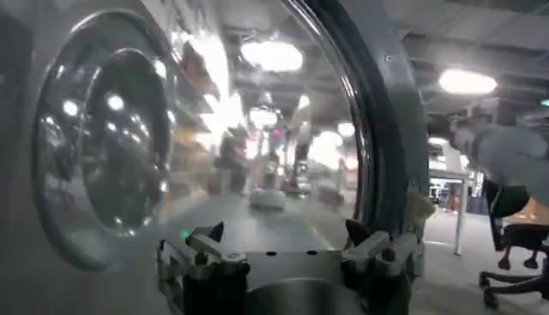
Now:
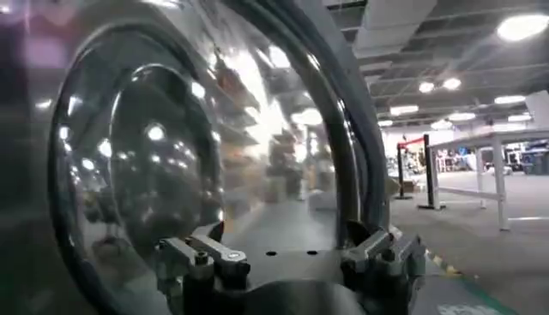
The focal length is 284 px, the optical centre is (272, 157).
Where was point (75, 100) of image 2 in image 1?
[63, 69]
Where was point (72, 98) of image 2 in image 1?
[61, 67]
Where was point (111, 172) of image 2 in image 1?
[78, 131]
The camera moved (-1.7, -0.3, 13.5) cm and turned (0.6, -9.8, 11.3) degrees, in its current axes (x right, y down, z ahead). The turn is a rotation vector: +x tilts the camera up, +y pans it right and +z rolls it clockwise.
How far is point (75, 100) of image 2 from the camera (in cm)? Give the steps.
Match in image 1: (63, 69)
Lens distortion: small
Without the rotation = (63, 69) rotated by (-0.6, 9.8, -11.3) degrees = (119, 115)
Disparity in x = 119 − 75 = 44 px
Pixels from centre = 119 − 272 = -153 px
Depth = (focal length × move right − pixels from centre × move ahead) ÷ disparity = (284 × (-1.7) − (-153) × 13.5) ÷ 44 = (-482.8 − (-2065.5)) ÷ 44 = 1582.7 ÷ 44 = 36.0 cm
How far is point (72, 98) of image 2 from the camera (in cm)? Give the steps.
Match in image 1: (61, 67)
Lens distortion: small
Without the rotation = (61, 67) rotated by (-0.6, 9.8, -11.3) degrees = (117, 113)
Disparity in x = 117 − 72 = 45 px
Pixels from centre = 117 − 272 = -155 px
Depth = (focal length × move right − pixels from centre × move ahead) ÷ disparity = (284 × (-1.7) − (-155) × 13.5) ÷ 45 = (-482.8 − (-2092.5)) ÷ 45 = 1609.7 ÷ 45 = 35.8 cm
